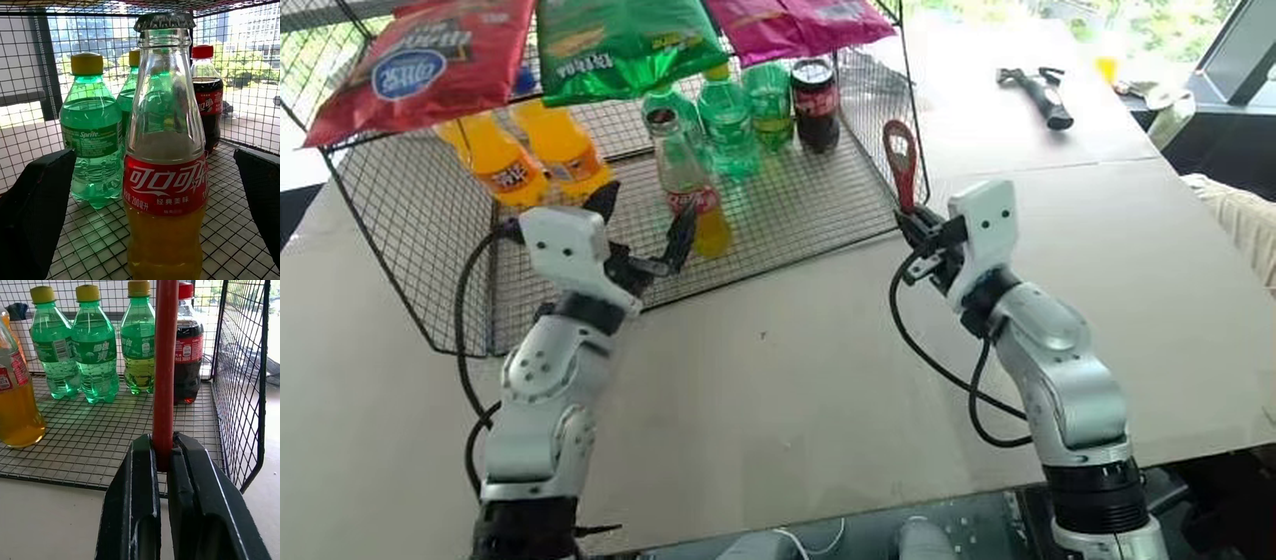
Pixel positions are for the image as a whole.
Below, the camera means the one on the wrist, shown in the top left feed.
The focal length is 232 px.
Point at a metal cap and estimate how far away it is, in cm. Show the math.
Position in the image: (164, 23)
Edges: (135, 23), (192, 18)
Apparent size = sqrt((192 - 135)**2 + (23 - 18)**2) = 57 px
Actual size ~ 2.9 cm
Distance = focal length * actual size / apparent size = 232 * 2.9 / 57 = 11.8 cm
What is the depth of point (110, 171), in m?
0.236
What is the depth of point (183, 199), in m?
0.132
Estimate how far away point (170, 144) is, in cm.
12.8
